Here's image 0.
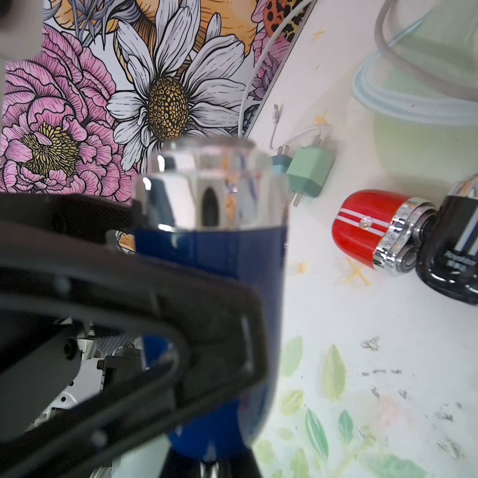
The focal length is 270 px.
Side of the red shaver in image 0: right.
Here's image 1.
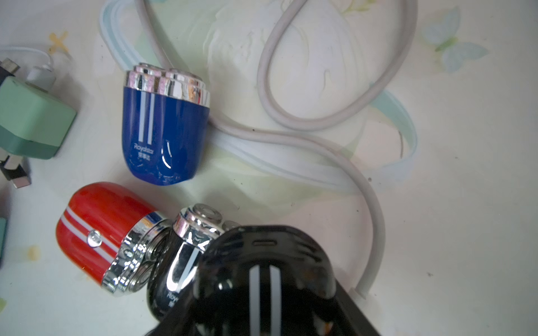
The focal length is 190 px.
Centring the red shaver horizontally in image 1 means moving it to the right.
